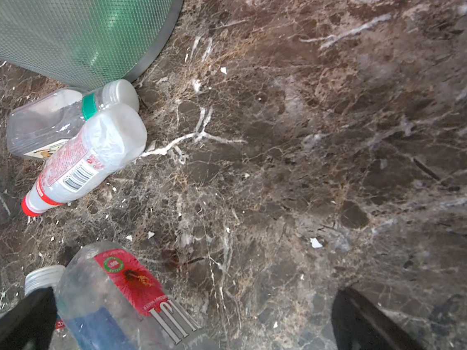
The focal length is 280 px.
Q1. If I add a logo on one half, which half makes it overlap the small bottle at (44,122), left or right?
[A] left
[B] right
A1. [A]

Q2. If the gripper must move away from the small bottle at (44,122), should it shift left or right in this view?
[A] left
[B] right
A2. [B]

